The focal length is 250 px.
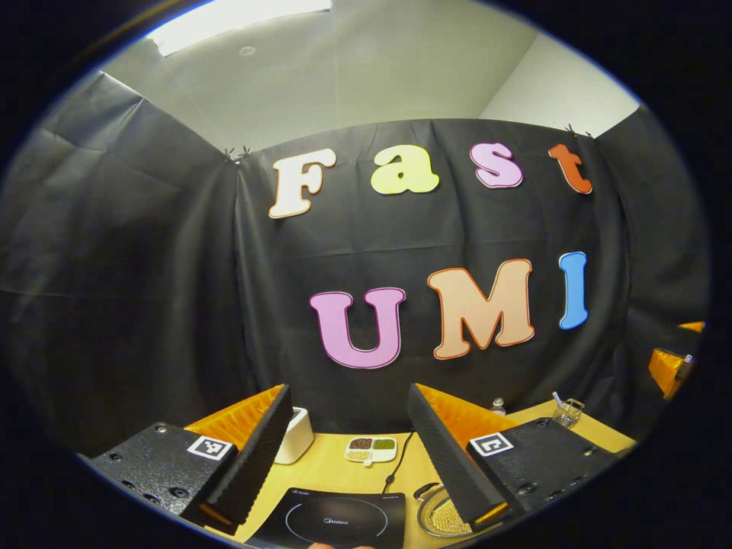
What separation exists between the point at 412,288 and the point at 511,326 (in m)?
0.35

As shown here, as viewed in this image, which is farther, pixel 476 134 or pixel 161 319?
pixel 476 134

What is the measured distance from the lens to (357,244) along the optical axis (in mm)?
801

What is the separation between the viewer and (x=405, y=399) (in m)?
0.70

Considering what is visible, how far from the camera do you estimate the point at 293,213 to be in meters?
0.87

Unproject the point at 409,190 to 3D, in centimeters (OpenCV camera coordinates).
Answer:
(15.9, -33.9, 81.1)

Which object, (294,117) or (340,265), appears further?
(294,117)

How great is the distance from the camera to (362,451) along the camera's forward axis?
22.44 inches

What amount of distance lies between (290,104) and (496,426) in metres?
1.71

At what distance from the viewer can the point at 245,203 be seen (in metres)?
0.93

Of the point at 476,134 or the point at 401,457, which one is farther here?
the point at 476,134

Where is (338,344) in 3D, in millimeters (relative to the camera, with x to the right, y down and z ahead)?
(-88, 257, 756)

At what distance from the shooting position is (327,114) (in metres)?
1.09

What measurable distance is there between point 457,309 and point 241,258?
0.81 metres

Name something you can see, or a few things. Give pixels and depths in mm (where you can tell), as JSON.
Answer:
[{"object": "pot", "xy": [439, 514]}, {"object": "divided dish", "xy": [371, 449], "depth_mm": 578}, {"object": "white toaster", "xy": [296, 435], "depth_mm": 557}, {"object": "induction cooktop", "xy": [336, 518]}, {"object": "small wire basket", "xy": [569, 413]}, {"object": "counter", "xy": [332, 473]}]

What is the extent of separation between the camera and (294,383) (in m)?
0.76

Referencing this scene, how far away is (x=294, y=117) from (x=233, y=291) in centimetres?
116.5

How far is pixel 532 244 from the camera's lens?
68.1 centimetres
